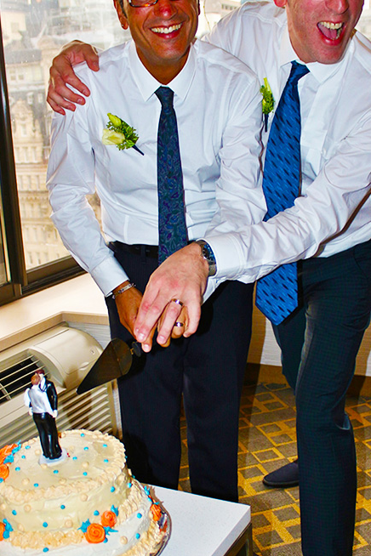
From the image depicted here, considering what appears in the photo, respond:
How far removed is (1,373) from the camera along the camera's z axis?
8.37 feet

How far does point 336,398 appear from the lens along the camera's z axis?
5.79 ft

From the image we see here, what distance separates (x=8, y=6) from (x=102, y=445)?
7.36 feet

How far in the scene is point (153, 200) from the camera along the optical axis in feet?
6.24

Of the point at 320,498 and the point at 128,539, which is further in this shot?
the point at 320,498

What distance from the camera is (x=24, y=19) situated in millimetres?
3111

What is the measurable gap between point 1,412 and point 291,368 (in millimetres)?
963

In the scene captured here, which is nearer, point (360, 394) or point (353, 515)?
point (353, 515)

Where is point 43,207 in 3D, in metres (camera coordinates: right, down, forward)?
(-0.61, -0.30, 3.28)

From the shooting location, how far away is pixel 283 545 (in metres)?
2.28

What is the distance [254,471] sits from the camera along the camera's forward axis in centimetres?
275

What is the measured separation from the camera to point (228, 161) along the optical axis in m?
1.83

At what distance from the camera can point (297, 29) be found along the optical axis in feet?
5.87

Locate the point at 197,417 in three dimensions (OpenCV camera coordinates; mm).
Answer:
(33, 371, 1980)

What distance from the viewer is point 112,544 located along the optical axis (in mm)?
1194

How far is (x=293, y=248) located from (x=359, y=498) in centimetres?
126

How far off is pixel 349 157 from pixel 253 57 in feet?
1.47

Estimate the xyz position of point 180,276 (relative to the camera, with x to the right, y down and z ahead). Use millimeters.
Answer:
(-9, -2, 1410)

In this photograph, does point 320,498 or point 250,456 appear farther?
point 250,456

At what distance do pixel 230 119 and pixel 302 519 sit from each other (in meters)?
0.99

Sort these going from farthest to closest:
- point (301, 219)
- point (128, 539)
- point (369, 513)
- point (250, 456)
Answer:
1. point (250, 456)
2. point (369, 513)
3. point (301, 219)
4. point (128, 539)

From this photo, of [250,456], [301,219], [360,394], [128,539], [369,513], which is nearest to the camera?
[128,539]

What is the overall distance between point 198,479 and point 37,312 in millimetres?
1154
